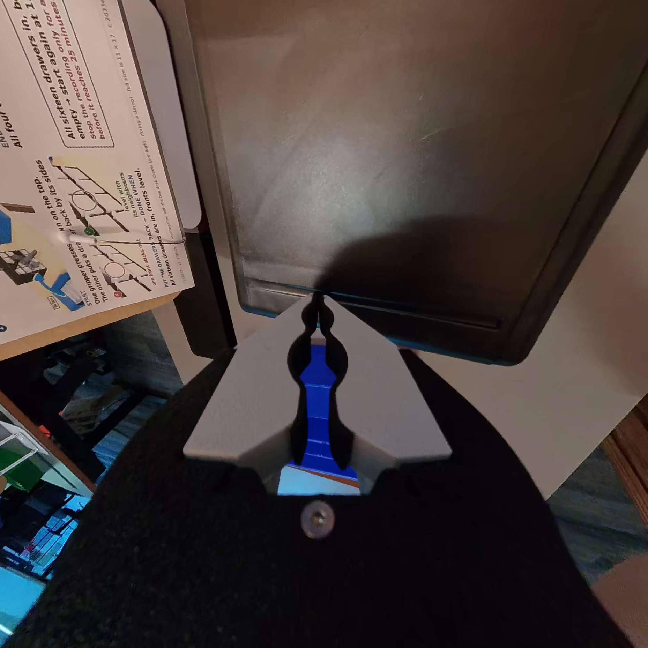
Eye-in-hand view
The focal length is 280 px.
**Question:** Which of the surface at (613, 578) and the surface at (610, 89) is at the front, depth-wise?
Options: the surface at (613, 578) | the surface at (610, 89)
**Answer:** the surface at (610, 89)

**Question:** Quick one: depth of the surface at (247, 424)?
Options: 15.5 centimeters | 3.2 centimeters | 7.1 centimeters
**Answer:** 7.1 centimeters

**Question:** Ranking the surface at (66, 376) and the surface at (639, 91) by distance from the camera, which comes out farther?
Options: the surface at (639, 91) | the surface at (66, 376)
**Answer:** the surface at (66, 376)

